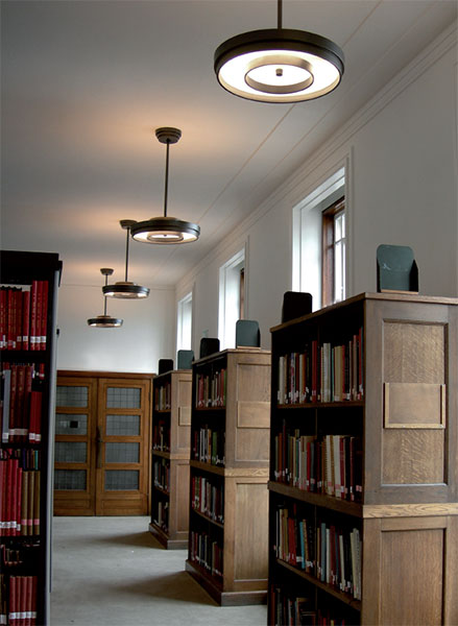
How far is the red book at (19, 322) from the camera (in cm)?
406.2
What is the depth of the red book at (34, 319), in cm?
406.6
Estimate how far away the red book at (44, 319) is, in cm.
408.6
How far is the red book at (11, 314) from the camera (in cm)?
405.1
